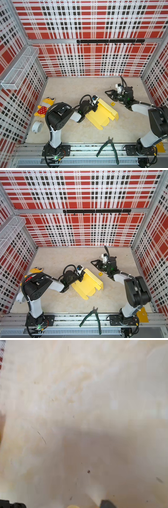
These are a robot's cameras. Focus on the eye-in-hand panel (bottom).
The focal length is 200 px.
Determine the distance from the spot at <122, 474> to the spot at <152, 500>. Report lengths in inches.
1.5 inches

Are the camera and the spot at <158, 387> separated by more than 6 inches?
Yep

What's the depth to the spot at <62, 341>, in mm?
389 millimeters

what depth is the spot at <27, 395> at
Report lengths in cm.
47.7 centimeters

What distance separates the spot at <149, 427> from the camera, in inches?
9.3 inches

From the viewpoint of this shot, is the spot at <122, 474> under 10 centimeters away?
Nope

